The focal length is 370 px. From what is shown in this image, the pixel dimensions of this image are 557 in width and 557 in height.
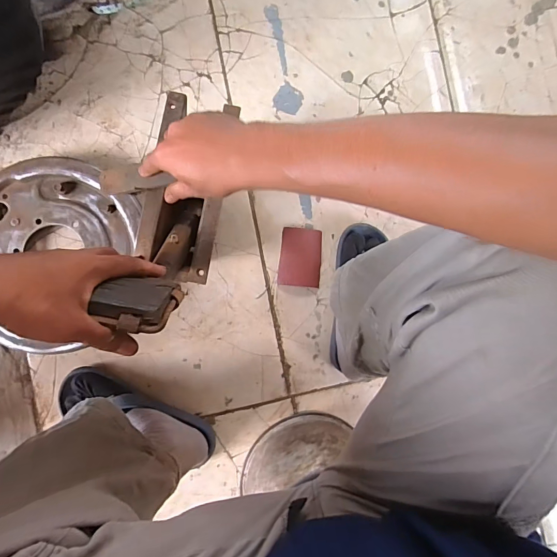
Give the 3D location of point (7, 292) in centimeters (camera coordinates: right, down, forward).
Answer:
(-17.1, 0.9, 23.3)

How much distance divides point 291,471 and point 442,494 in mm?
263

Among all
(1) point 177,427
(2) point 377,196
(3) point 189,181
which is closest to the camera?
(2) point 377,196

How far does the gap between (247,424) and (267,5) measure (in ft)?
2.405

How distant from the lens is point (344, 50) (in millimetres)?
654

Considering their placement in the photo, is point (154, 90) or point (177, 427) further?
point (154, 90)

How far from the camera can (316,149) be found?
238mm

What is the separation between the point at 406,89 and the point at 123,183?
52.4cm

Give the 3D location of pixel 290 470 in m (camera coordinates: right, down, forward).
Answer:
(0.018, 0.270, 0.527)

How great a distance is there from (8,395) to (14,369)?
0.042 metres

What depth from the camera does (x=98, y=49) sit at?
626 mm

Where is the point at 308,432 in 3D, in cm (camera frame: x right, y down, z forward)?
(4.7, 24.1, 58.3)

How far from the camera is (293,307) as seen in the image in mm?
647

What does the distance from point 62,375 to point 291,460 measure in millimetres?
393

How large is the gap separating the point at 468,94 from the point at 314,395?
2.020ft

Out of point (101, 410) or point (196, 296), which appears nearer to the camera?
point (101, 410)

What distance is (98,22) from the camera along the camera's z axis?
624mm

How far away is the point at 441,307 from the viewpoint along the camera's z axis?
9.14 inches

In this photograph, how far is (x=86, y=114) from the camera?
2.043 ft

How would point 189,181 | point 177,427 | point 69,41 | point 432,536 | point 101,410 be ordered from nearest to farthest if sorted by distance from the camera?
point 432,536
point 189,181
point 101,410
point 177,427
point 69,41

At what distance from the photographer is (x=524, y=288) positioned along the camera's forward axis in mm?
198

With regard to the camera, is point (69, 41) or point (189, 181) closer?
point (189, 181)

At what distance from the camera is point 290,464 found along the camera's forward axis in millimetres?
534
